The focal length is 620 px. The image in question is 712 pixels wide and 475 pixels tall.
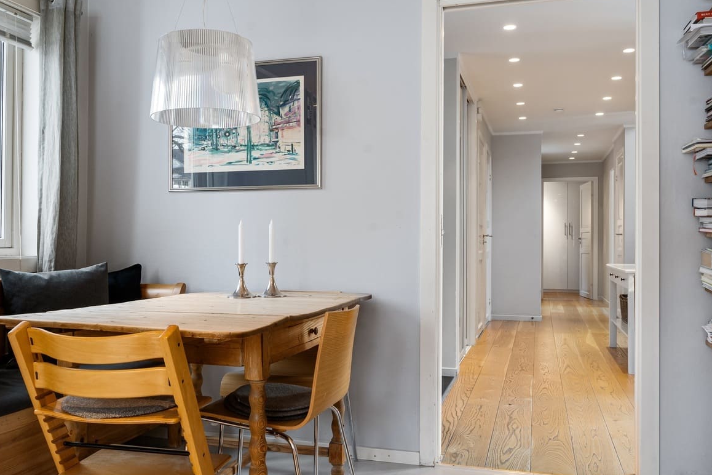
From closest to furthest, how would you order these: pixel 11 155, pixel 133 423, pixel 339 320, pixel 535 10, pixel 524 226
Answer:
pixel 133 423, pixel 339 320, pixel 11 155, pixel 535 10, pixel 524 226

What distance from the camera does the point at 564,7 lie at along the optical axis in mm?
3705

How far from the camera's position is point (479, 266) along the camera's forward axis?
657 centimetres

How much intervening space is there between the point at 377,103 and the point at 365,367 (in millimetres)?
1226

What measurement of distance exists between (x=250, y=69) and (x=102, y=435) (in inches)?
64.4

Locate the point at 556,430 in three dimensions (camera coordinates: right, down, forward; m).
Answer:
(1.07, 1.03, 3.36)

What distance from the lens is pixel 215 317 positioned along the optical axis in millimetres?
1931

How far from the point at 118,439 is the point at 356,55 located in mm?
2049

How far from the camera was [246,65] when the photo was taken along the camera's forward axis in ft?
7.63

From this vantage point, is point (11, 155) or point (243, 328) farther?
point (11, 155)

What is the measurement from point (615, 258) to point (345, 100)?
7.04 meters

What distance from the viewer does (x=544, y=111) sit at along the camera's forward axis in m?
6.67

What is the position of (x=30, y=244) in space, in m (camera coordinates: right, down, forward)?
(-1.62, 0.04, 3.08)

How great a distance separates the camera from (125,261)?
10.8 feet

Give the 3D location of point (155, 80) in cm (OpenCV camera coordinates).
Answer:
(-74, -58, 230)

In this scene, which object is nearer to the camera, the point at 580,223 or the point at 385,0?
the point at 385,0

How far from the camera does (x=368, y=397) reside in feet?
9.54

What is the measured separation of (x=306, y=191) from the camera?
3.02 meters

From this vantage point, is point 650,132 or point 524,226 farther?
point 524,226

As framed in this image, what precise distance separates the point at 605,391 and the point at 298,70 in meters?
2.94

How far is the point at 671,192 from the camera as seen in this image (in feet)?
8.37

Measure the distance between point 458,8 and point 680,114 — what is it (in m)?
1.05

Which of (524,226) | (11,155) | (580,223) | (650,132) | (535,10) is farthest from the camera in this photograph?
(580,223)
